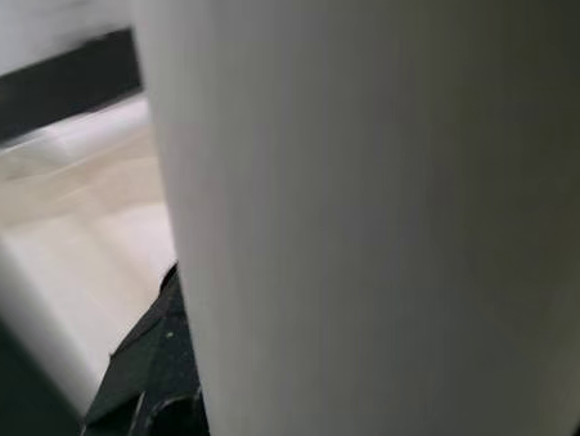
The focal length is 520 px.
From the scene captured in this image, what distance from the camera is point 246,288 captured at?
0.218 ft

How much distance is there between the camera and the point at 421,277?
5.6cm

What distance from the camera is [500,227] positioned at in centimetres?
5.3

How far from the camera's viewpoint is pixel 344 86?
0.052 meters

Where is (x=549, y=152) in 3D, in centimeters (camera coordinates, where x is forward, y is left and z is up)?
(5.1, -2.6, 0.7)

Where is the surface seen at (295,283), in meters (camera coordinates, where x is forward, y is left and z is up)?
(0.062, -0.001, -0.008)

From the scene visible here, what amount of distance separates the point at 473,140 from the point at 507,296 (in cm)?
1.7

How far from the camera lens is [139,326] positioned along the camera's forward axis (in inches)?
3.27

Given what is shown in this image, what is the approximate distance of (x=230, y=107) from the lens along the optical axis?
5.6 centimetres

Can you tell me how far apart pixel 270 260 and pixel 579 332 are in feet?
0.121

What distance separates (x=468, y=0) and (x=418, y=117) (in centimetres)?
1.2

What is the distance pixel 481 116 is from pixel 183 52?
0.031 meters

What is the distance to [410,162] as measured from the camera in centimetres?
5.2

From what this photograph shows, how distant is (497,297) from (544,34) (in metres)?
0.027

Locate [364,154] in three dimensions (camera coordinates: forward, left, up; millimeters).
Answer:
(54, -8, 7)

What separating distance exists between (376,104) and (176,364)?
41 mm

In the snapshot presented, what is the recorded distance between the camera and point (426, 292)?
0.057 meters

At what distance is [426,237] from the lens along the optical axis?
54 mm
